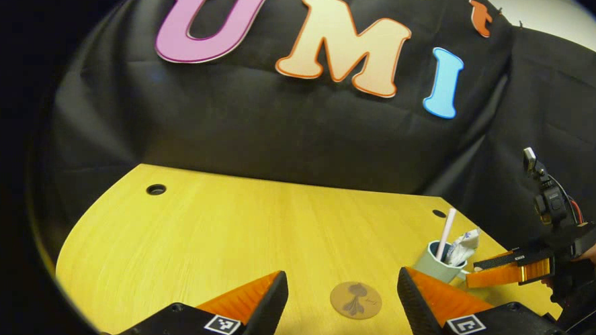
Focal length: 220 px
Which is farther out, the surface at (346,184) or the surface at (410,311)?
The surface at (346,184)
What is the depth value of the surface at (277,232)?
About 41.8 centimeters
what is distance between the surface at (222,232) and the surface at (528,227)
About 104.4 centimeters
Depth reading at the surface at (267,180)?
About 63.1 centimeters
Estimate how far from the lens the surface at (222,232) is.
About 38.1 centimeters
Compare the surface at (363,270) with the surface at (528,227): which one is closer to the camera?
The surface at (363,270)
